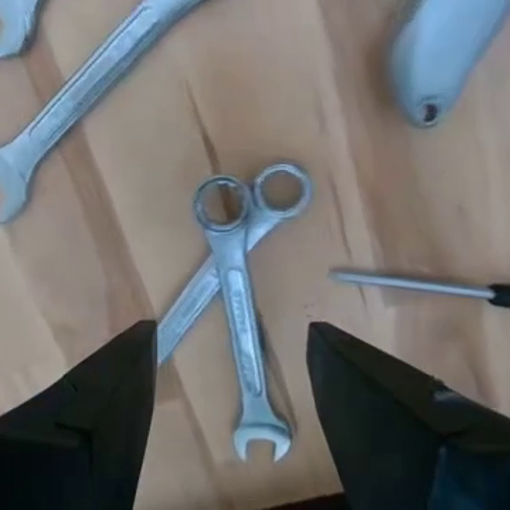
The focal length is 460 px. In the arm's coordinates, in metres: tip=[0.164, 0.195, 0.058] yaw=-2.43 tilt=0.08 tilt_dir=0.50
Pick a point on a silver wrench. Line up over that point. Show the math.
Silver wrench: pixel (267, 217)
Where the gripper would land: (236, 252)
Error right in the picture ≈ 0.010 m
Error up in the picture ≈ 0.012 m
Picture right, in the arm's axes = (cos(yaw), sin(yaw)) = (cos(-2.43), sin(-2.43)) = (-0.757, -0.653)
Picture up, in the arm's axes = (-sin(yaw), cos(yaw)) = (0.653, -0.757)
Move = error right × picture right + error up × picture up = 0.010 × (-0.757, -0.653) + 0.012 × (0.653, -0.757) = (0.000, -0.016) m
Goal = tip + move = (0.164, 0.195) + (0.000, -0.016) = (0.164, 0.179) m
Length of the move = √(0.000² + (-0.016)²) = 0.016 m
Lined up before the move (within 0.02 m)? 0.016 < 0.02, so yes
